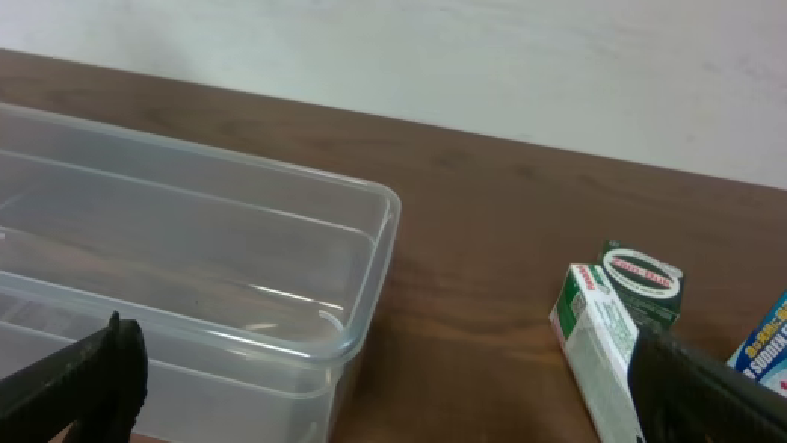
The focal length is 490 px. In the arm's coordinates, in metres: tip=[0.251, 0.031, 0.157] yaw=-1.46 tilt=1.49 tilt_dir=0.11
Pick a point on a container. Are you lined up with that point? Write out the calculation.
Container: at (108, 218)
Spot straight below the gripper: below the image
Offset right in the image: about -0.183 m
Offset up in the image: about 0.215 m
Image right, in the arm's axes = (cos(yaw), sin(yaw)) = (cos(-1.46), sin(-1.46)) = (0.111, -0.994)
Image up, in the arm's axes = (-sin(yaw), cos(yaw)) = (0.994, 0.111)
Move = offset right * image right + offset up * image up = -0.183 * (0.111, -0.994) + 0.215 * (0.994, 0.111) = (0.193, 0.206) m
Target = tip + move = (0.251, 0.031) + (0.193, 0.206) = (0.444, 0.237) m
Distance to move = sqrt(0.193^2 + 0.206^2) = 0.282 m
Lined up (within 0.02 m)? 0.282 >= 0.02, so no
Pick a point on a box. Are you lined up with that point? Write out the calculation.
Box: at (597, 331)
Spot straight below the gripper: below the image
Offset right in the image: about 0.132 m
Offset up in the image: about 0.141 m
Image right, in the arm's axes = (cos(yaw), sin(yaw)) = (cos(-1.46), sin(-1.46)) = (0.111, -0.994)
Image up, in the arm's axes = (-sin(yaw), cos(yaw)) = (0.994, 0.111)
Move = offset right * image right + offset up * image up = 0.132 * (0.111, -0.994) + 0.141 * (0.994, 0.111) = (0.155, -0.116) m
Target = tip + move = (0.251, 0.031) + (0.155, -0.116) = (0.406, -0.085) m
Distance to move = sqrt(0.155^2 + (-0.116)^2) = 0.194 m
Lined up (within 0.02 m)? 0.194 >= 0.02, so no
